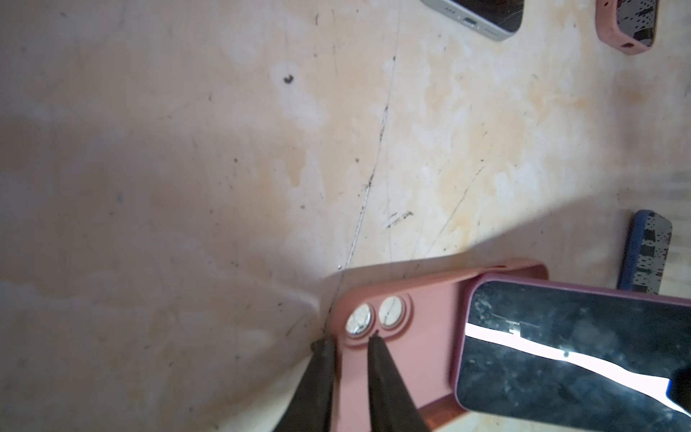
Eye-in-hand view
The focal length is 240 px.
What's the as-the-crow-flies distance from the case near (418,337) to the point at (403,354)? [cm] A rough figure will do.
roughly 1 cm
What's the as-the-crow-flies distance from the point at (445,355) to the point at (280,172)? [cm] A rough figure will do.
roughly 12 cm
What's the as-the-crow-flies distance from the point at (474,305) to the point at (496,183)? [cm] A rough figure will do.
roughly 7 cm
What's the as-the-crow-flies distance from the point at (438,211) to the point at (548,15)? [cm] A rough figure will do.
roughly 14 cm
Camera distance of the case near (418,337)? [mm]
roughly 123 mm
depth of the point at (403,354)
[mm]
roughly 120 mm
